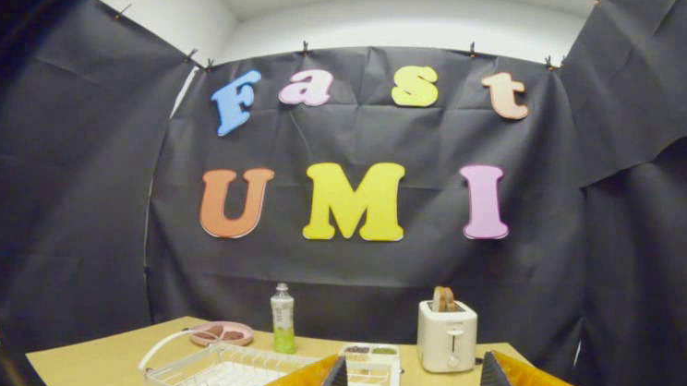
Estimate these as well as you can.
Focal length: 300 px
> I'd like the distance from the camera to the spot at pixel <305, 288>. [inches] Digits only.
37.7
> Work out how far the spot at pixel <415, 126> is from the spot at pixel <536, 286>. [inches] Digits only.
32.4
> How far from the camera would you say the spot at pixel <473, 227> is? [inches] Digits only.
37.3
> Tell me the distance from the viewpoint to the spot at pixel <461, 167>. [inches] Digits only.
40.5
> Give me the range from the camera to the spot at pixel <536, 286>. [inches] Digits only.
33.2
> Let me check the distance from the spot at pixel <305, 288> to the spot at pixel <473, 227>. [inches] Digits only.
24.7
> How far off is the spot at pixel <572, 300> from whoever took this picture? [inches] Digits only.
30.0
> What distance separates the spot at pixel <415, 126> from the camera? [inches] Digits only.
43.3
